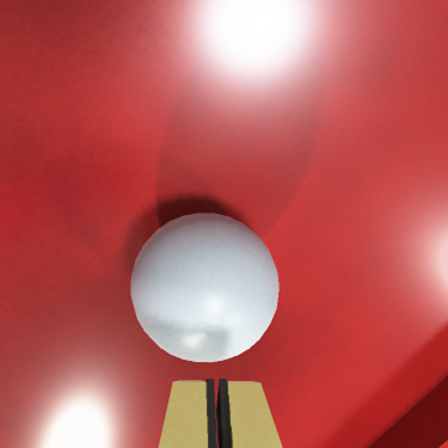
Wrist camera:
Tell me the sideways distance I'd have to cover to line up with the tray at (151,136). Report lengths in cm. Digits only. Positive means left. 1.7
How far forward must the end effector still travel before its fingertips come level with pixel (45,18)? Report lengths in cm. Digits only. 7.5
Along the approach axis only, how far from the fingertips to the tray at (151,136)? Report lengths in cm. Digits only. 6.8
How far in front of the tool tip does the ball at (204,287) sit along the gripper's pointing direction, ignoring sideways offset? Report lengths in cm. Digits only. 2.3
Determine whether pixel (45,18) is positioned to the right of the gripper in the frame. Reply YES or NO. NO
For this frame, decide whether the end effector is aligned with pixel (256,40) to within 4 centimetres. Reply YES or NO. NO
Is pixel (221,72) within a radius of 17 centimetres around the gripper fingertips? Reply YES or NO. YES
